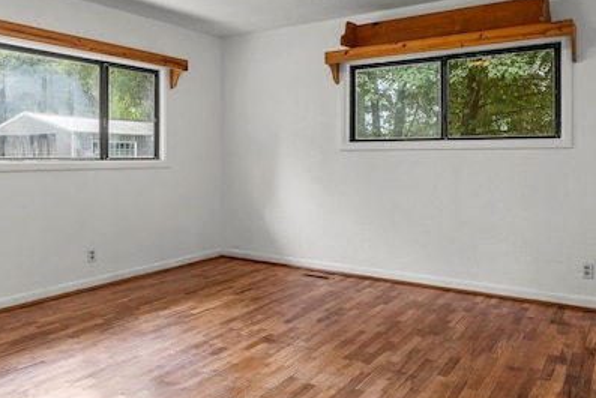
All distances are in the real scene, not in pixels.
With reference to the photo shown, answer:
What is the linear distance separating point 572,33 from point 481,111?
37.1 inches

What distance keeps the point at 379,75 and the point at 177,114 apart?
223 centimetres

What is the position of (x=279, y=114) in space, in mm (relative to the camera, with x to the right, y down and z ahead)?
(-194, -948, 5521)

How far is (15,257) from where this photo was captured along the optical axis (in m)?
4.11

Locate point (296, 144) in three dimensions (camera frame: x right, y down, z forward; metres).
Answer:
(-0.01, -0.60, 5.41)

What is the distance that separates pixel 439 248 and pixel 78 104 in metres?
3.59

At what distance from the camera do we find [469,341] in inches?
126

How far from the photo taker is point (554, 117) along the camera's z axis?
12.9 ft

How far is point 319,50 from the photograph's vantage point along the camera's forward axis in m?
5.18

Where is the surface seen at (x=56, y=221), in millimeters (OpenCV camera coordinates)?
(-2087, 190, 4401)

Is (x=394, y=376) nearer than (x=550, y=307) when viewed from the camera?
Yes

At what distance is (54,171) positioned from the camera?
437 cm

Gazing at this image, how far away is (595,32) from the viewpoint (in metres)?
3.69

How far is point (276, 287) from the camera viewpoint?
4616 mm

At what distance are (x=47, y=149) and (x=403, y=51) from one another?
3293 millimetres

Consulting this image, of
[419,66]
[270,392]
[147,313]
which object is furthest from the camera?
[419,66]

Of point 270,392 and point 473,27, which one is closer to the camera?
point 270,392

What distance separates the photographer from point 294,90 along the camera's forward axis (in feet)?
17.7

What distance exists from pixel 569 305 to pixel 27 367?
3.84 m

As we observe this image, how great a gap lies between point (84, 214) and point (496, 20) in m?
3.99

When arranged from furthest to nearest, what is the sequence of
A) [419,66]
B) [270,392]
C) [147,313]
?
[419,66] → [147,313] → [270,392]

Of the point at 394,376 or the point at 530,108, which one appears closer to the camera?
the point at 394,376

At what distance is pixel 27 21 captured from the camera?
13.4ft
